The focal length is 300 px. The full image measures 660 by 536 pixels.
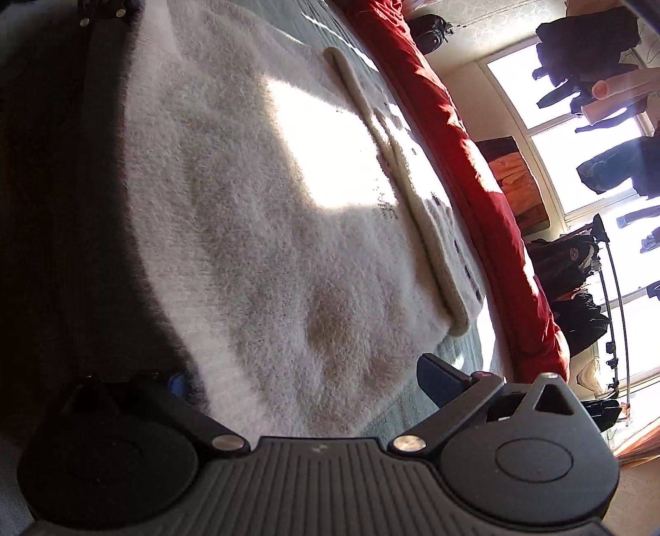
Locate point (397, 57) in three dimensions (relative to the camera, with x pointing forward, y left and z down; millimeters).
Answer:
(834, -273, -789)

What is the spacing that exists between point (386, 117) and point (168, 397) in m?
0.477

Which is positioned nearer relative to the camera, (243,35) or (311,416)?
(311,416)

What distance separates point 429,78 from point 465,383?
3.754 ft

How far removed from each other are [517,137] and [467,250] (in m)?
2.078

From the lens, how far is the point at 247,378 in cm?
14.5

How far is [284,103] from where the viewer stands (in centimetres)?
25.1

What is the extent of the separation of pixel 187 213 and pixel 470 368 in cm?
46.5

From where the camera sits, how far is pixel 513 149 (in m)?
1.539

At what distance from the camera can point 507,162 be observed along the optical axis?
1.555 metres

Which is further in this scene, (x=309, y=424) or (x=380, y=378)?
(x=380, y=378)

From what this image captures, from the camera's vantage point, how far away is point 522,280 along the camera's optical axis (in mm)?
770

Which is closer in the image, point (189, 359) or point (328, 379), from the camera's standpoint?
point (189, 359)

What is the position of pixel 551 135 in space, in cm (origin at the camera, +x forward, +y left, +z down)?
(175.9, -189.7, -121.5)

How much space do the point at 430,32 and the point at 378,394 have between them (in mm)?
2154

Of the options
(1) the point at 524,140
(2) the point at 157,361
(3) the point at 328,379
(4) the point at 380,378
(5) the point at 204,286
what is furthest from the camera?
(1) the point at 524,140

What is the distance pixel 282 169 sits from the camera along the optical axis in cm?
21.8

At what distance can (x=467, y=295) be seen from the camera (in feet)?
1.375

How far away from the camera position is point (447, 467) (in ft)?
0.160

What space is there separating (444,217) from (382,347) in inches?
12.75

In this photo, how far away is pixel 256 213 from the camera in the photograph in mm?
185

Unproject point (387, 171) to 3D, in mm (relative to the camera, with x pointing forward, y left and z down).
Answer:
(381, -90, -149)

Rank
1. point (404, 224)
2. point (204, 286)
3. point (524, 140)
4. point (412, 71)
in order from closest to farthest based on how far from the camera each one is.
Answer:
point (204, 286) < point (404, 224) < point (412, 71) < point (524, 140)
